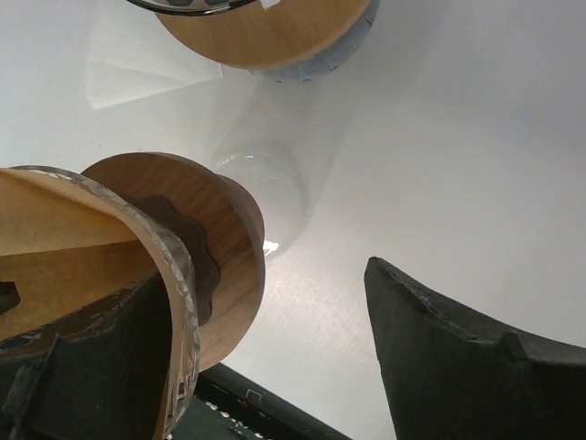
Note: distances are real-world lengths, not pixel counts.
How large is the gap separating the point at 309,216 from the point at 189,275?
0.555ft

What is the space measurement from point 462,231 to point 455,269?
0.090 feet

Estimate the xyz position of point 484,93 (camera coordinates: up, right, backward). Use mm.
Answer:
(81, 124, -258)

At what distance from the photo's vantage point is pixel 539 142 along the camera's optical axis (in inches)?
10.12

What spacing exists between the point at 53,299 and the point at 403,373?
12.0cm

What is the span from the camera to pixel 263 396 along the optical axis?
13.26 inches

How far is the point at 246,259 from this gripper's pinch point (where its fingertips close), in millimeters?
13

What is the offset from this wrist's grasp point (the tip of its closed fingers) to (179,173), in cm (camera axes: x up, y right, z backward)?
(3.5, -3.9, -0.7)

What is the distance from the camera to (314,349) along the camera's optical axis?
317 millimetres

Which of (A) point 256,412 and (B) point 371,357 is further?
(A) point 256,412

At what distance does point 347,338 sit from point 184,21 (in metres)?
0.244

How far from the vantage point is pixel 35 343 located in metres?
0.069

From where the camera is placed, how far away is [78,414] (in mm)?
68

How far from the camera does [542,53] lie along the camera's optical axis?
0.247 metres

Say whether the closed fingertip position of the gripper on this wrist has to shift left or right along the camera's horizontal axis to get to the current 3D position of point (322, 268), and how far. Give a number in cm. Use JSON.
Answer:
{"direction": "right", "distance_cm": 2.9}

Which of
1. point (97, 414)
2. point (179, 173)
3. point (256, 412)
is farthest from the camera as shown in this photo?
point (256, 412)

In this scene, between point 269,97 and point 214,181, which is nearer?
point 214,181

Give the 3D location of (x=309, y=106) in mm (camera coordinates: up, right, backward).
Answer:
(80, 12, -281)

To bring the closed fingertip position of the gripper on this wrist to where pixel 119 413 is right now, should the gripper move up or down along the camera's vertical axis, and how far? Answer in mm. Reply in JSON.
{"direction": "down", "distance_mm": 26}

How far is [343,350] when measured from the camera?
12.29 inches

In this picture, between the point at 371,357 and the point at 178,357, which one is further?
the point at 371,357

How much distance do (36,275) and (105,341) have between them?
74 millimetres

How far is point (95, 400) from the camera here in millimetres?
74

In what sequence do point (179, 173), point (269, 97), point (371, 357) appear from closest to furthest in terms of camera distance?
point (179, 173) < point (269, 97) < point (371, 357)

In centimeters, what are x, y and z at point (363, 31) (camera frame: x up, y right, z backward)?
(11.9, 4.4, -24.9)

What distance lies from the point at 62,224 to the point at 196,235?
4.9cm

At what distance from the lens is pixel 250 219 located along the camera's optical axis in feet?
0.529
